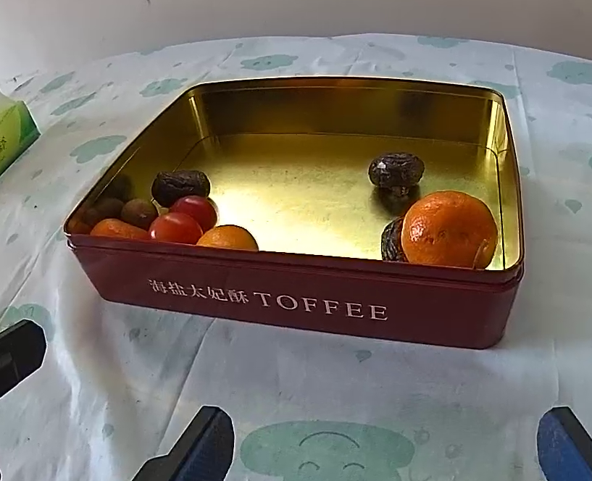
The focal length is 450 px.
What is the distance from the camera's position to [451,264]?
0.571ft

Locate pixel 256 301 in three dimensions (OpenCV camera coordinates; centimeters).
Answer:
(-1.9, 2.8, 20.7)

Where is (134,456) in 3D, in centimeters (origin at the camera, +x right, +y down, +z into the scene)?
(-7.8, 9.4, 17.7)

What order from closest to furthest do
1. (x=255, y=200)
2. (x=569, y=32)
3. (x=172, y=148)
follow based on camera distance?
(x=255, y=200) → (x=172, y=148) → (x=569, y=32)

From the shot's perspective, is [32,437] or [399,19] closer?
[32,437]

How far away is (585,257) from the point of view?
0.709 ft

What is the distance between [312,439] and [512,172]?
0.162 meters

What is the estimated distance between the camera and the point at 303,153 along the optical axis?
1.077 feet

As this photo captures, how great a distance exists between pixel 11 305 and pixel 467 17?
0.636m

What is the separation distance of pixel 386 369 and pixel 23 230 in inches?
12.56

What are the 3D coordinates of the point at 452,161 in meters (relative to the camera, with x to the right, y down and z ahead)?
(0.108, -0.058, 0.297)

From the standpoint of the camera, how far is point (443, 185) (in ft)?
0.916

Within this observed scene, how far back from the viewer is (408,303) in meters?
0.179

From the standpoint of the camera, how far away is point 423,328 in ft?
0.617

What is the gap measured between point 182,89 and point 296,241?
301 mm

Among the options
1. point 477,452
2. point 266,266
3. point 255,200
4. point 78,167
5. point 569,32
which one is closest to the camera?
point 477,452

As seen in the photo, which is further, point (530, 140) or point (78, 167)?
point (78, 167)

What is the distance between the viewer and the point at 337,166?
1.018 feet

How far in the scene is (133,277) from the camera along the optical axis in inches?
8.84

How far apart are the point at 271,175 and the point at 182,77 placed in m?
0.271

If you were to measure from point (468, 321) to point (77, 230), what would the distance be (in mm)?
214

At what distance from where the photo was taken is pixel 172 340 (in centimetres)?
22.3
